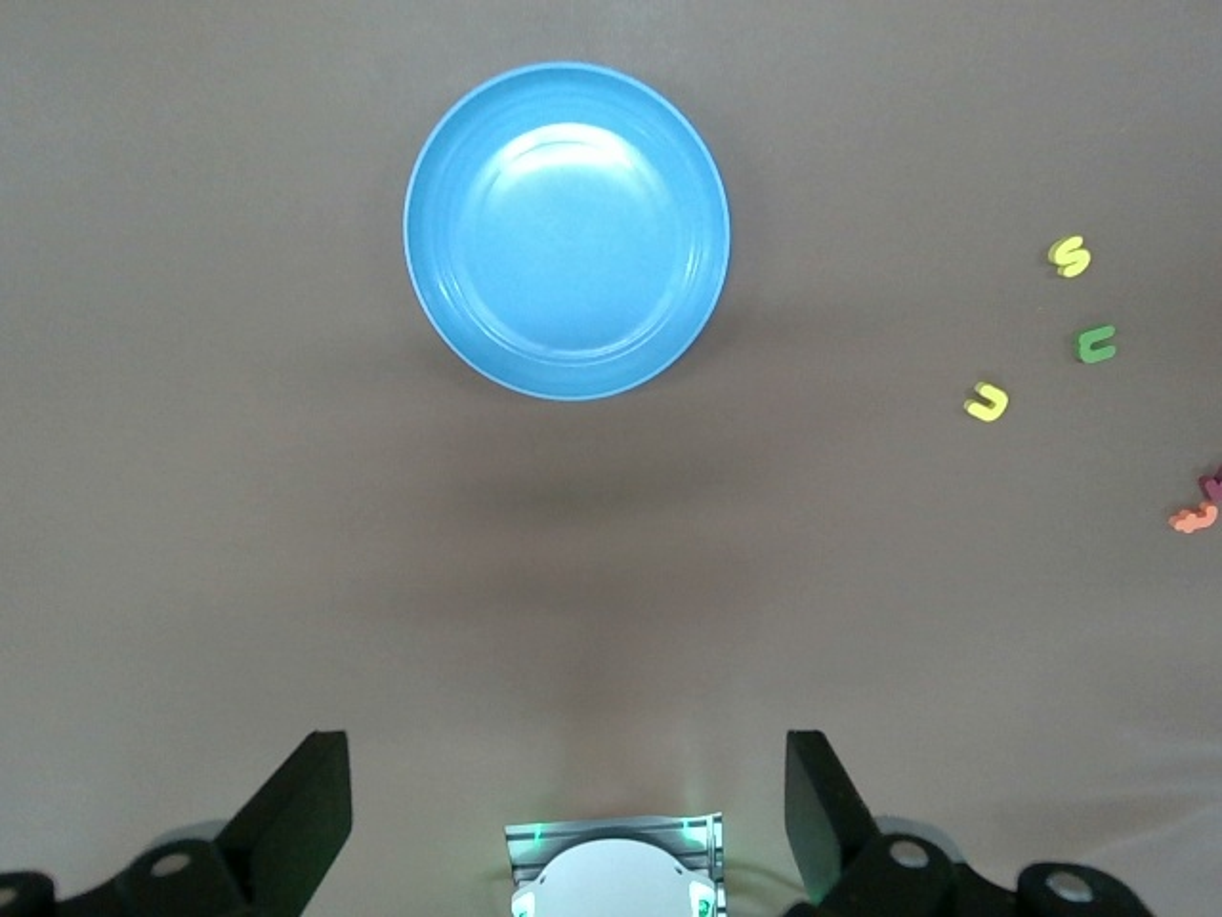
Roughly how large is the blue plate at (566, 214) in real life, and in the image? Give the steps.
Actual size: about 19.5 cm
Opposite edges: (567, 63), (567, 398)
Apparent size = 398 - 63 = 335 px
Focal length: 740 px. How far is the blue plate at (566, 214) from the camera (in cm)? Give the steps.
Distance from the camera = focal length * actual size / apparent size = 740 * 19.5 / 335 = 43.1 cm
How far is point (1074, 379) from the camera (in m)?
0.51
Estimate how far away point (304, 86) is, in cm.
43.4
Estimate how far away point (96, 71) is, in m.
0.43
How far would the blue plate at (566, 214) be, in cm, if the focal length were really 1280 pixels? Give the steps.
Distance from the camera = focal length * actual size / apparent size = 1280 * 19.5 / 335 = 74.5 cm
